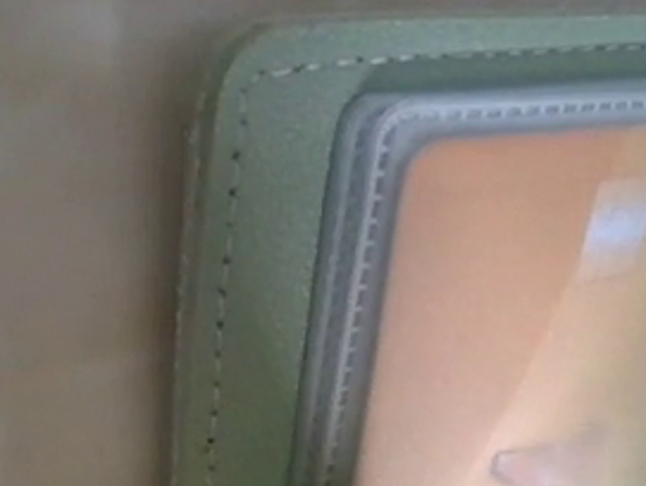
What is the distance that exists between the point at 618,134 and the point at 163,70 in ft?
0.143

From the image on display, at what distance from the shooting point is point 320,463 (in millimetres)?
86

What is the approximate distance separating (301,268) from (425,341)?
15mm

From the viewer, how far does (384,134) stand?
75 millimetres

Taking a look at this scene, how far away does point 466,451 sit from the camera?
94mm

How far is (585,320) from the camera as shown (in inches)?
3.78

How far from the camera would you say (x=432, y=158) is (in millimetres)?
78

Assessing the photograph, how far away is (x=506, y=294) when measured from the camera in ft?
0.290

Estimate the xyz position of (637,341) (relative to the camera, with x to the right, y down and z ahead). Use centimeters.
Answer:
(3.4, 1.1, 10.2)

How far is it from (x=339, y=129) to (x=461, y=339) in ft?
0.082

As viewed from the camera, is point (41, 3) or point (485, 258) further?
point (485, 258)

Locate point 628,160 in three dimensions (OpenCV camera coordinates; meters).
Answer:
(0.029, -0.008, 0.090)

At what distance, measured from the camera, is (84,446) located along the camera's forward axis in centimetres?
8.1

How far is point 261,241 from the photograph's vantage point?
0.076 meters

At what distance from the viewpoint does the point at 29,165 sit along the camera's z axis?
0.068 m

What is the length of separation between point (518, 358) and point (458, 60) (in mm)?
31

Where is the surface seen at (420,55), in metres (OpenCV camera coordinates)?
(0.008, -0.015, 0.077)
